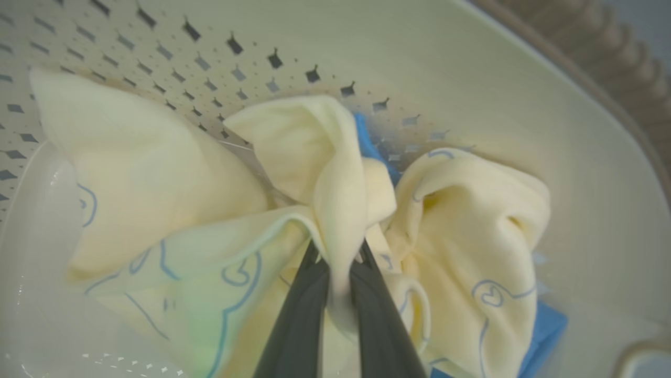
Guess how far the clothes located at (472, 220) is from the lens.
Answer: ~8.8 centimetres
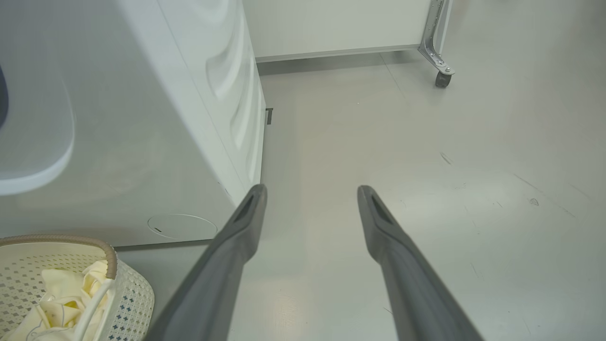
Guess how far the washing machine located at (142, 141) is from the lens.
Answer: ~24.6 centimetres
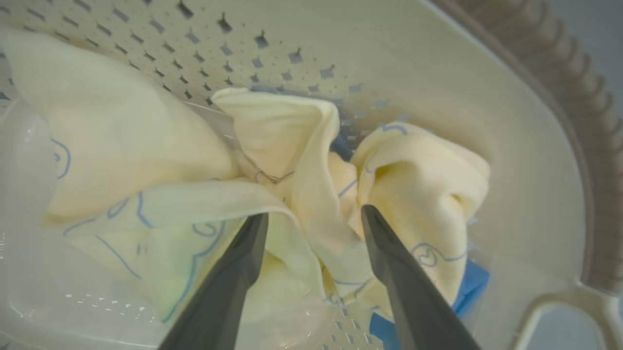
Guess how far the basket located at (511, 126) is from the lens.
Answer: ~7.4 centimetres
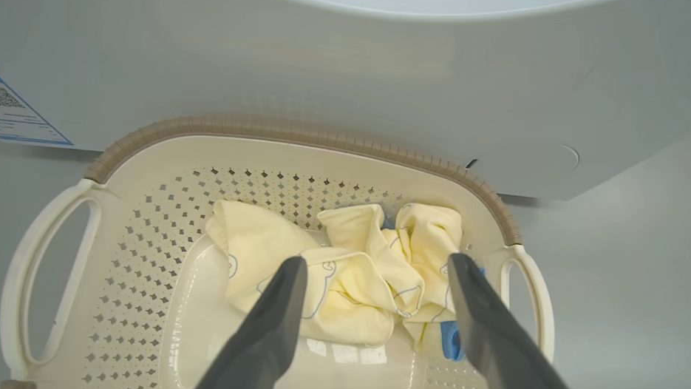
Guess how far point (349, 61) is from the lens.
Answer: ~20.8 centimetres
